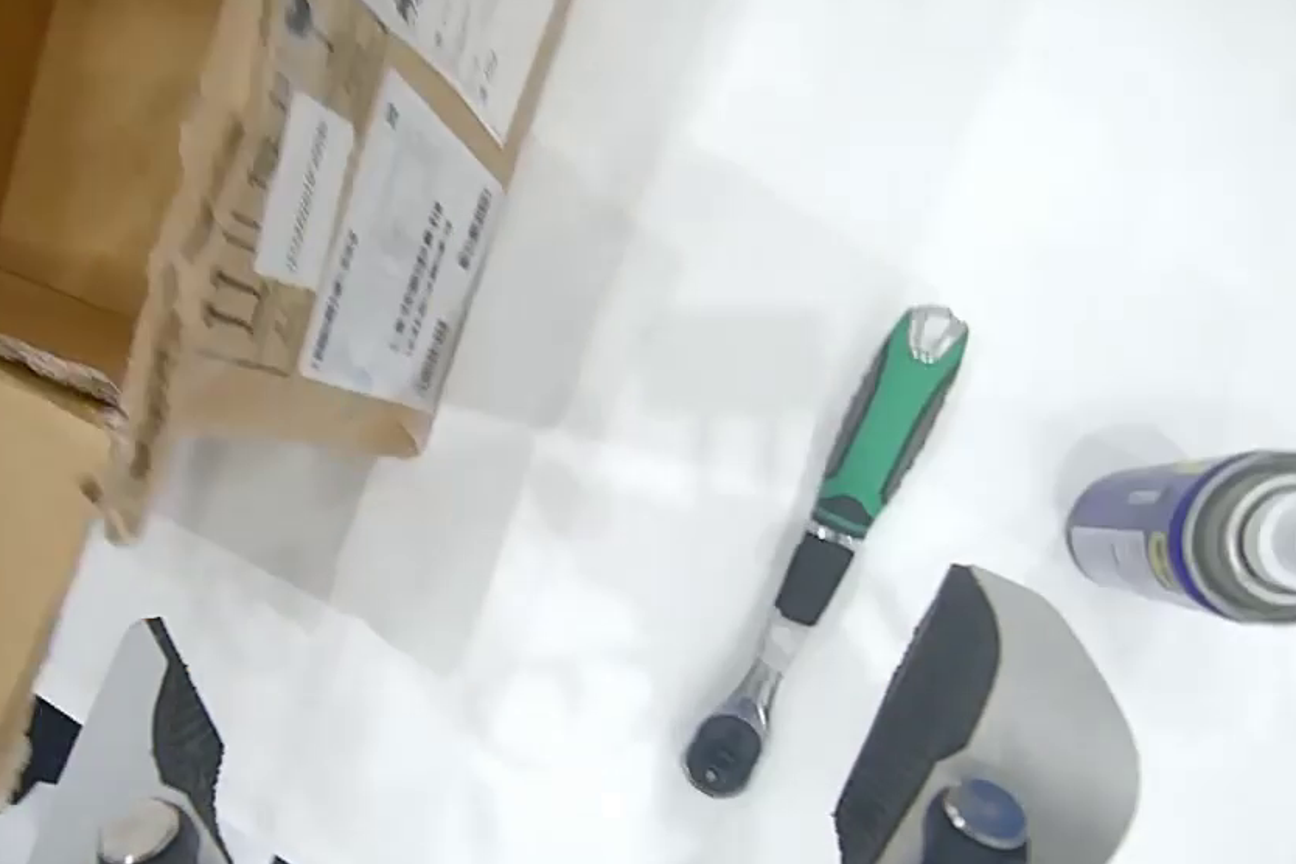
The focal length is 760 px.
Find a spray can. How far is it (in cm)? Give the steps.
Pixel: (1222, 540)
Edge pixels: (1216, 618), (1225, 458)
Apparent span = √((1225 − 1216)² + (618 − 458)²) = 160 px
Actual span ≈ 4.0 cm
Depth = focal length × actual span ÷ apparent span = 760 × 4.0 ÷ 160 = 19.0 cm
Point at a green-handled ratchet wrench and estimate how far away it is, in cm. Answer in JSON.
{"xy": [852, 532], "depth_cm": 27.6}
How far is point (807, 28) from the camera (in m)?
0.281
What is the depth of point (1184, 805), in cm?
26.5
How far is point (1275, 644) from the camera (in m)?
0.251
